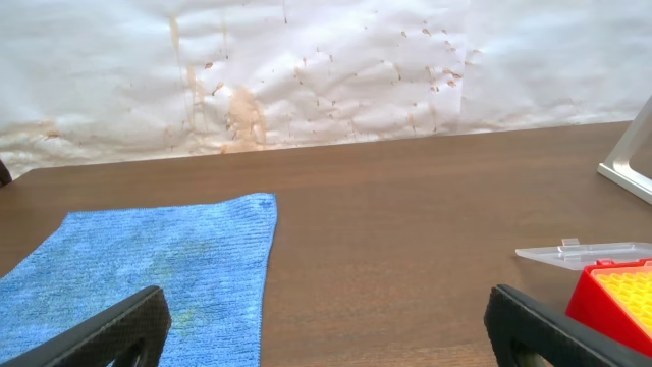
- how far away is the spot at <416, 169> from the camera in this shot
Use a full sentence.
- Along the camera's viewing axis, the spot at <416, 169> is 511 millimeters out.
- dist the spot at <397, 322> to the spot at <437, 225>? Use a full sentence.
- The distance of the spot at <397, 322> from the spot at <437, 225> is about 148 millimeters.
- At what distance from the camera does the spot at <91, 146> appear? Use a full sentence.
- The image puts the spot at <91, 146> at a depth of 615 millimeters.
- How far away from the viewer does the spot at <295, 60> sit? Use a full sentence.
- The depth of the spot at <295, 60> is 556 millimeters.
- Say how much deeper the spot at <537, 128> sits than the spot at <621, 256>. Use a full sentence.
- Depth-wise, the spot at <537, 128> exceeds the spot at <621, 256> by 298 millimeters.
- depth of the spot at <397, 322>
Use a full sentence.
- The camera is separated from the spot at <397, 322> by 279 millimeters.
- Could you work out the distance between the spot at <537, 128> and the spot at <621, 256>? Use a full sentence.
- The actual distance between the spot at <537, 128> and the spot at <621, 256> is close to 364 millimeters.
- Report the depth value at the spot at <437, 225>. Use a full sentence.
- The spot at <437, 225> appears at a camera distance of 388 millimeters.
